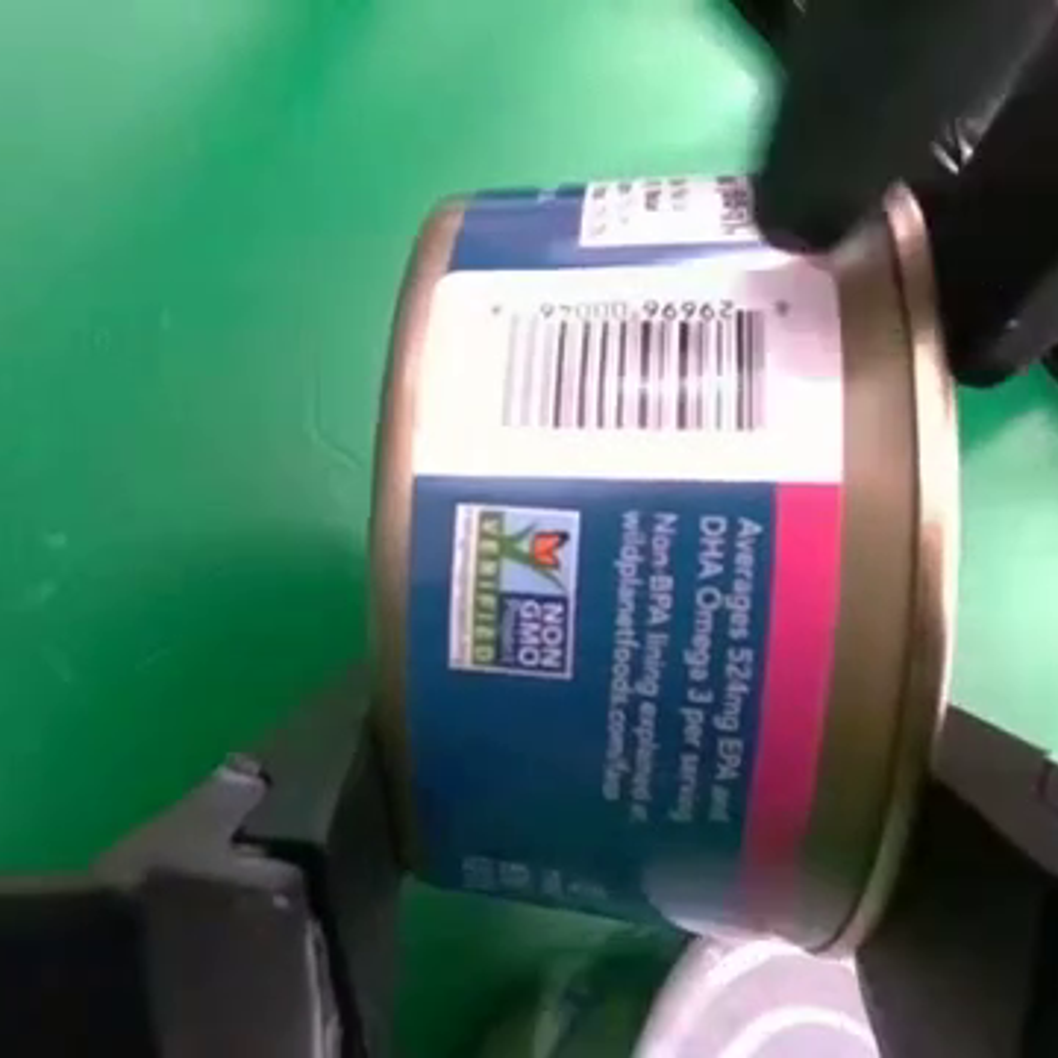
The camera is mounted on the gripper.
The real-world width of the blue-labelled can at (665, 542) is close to 4 cm.
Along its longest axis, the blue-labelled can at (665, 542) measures 7 cm.
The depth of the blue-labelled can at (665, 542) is 7 cm.
